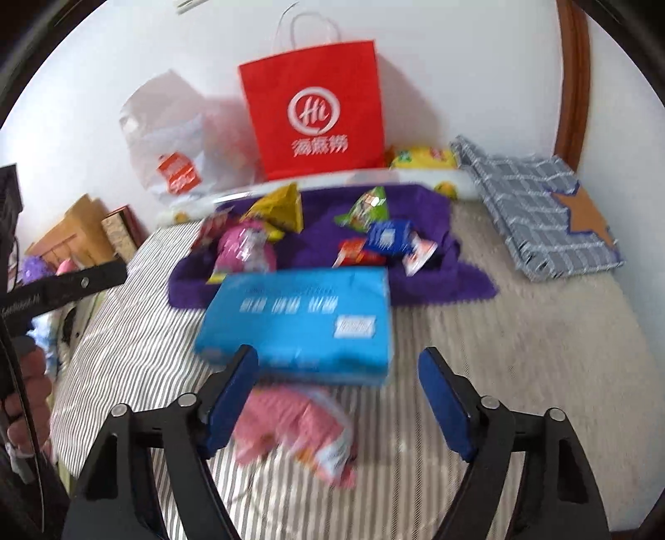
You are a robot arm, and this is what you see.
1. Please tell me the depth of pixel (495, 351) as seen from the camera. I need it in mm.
The camera is 203 millimetres from pixel (495, 351).
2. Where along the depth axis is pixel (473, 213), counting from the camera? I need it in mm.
Approximately 361 millimetres.
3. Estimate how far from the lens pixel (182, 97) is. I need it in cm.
Close to 30.0 centimetres.
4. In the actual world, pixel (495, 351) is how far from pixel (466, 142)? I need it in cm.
~35.1 centimetres
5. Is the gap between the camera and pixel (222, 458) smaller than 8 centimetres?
No
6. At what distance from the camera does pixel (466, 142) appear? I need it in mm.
Roughly 355 millimetres from the viewpoint.
